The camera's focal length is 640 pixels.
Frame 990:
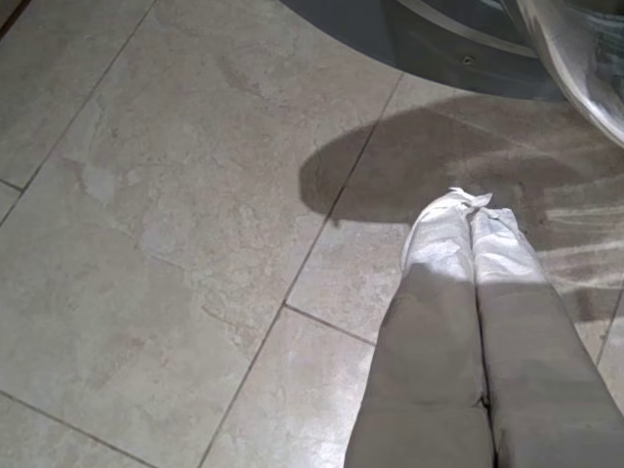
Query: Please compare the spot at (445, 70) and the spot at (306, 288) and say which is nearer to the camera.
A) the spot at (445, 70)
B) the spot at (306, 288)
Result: A
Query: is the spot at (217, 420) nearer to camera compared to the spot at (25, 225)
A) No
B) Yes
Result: B
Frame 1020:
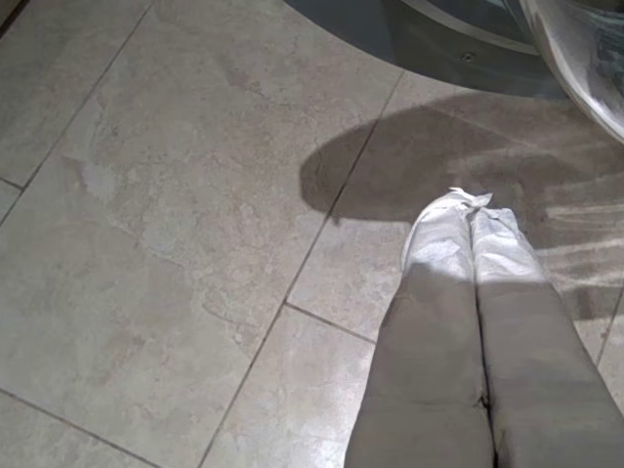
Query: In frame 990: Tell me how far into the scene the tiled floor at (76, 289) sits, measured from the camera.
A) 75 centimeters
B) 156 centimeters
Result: A
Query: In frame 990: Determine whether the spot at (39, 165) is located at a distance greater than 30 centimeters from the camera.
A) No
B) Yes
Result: B
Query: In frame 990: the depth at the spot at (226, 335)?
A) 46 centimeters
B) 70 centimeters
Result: B
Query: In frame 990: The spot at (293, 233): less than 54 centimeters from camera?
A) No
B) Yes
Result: A
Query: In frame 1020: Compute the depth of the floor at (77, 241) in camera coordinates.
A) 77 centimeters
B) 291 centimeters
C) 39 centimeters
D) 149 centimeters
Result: A
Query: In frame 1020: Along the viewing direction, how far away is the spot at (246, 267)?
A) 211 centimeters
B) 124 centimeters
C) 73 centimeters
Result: C
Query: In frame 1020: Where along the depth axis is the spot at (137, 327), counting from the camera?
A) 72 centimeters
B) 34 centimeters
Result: A
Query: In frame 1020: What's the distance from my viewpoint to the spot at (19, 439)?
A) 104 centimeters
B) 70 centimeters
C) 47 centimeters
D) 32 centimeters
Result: B
